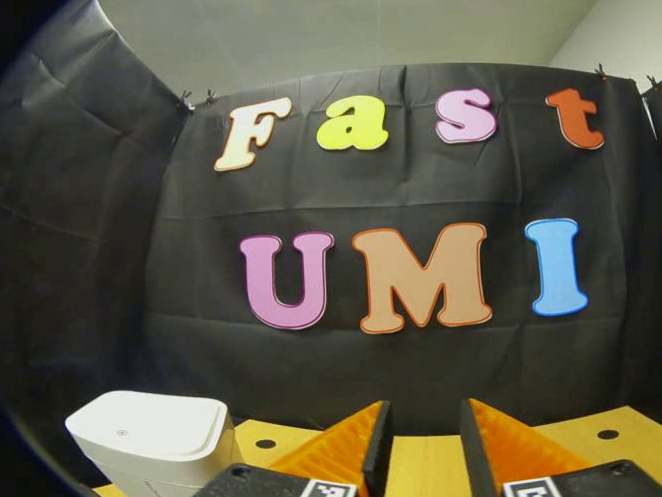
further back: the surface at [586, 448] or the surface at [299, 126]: The surface at [299, 126].
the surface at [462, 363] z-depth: 71.7 cm.
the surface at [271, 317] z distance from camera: 91.2 cm.
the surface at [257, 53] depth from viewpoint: 189.6 cm.
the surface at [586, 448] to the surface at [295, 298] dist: 88.2 cm.
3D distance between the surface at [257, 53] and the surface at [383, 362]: 236.9 cm.
